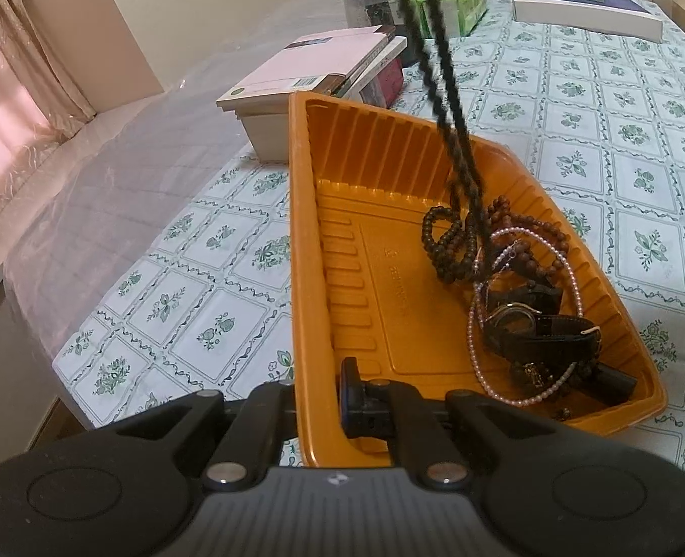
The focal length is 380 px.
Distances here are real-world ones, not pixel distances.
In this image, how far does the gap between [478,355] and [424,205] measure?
5.60 inches

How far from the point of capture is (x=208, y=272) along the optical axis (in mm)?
379

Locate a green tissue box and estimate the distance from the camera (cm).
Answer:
(453, 5), 57.3 cm

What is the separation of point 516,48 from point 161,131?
0.757 meters

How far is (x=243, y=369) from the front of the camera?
291 millimetres

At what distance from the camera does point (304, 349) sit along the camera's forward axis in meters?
0.120

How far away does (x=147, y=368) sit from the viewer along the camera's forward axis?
1.034 ft

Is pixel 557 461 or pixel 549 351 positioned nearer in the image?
pixel 557 461

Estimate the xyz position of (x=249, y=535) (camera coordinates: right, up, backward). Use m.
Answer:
(-0.014, -0.038, -0.045)

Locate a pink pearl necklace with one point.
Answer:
[471,343]

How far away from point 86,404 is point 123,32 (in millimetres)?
1175

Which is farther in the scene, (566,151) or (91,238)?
(91,238)

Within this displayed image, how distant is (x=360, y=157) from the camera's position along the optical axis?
0.921ft

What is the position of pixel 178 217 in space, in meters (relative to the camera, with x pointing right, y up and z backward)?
(-0.221, 0.082, -0.469)

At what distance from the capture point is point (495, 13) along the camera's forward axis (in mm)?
670

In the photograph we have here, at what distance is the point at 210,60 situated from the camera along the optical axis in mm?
1039

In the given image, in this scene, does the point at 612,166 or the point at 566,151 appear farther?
the point at 566,151

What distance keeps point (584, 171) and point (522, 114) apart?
13.3 centimetres

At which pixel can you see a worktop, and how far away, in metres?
(649, 166), 0.298 metres

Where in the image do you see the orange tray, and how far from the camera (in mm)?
[347,267], 231 mm

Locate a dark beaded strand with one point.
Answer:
(443, 70)

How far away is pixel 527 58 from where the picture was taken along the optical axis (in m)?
0.498
